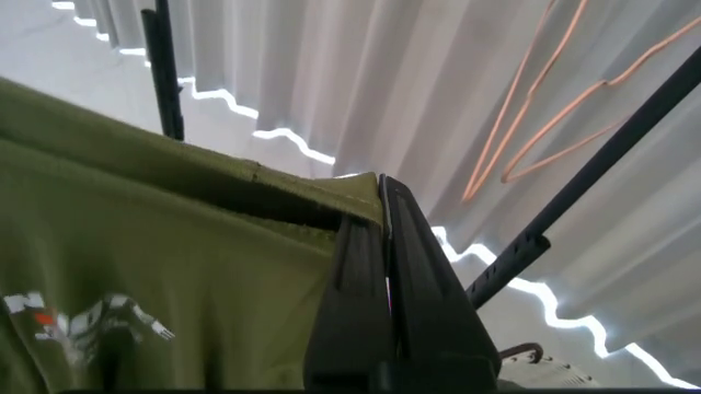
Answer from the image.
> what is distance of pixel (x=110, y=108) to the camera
148.3cm, roughly.
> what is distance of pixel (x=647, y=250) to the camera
100.4cm, roughly.
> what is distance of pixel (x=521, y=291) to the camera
132.8cm, roughly.
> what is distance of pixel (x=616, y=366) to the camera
120.7cm, roughly.
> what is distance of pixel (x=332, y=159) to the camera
153.3cm, roughly.
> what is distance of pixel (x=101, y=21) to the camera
174.9cm, roughly.
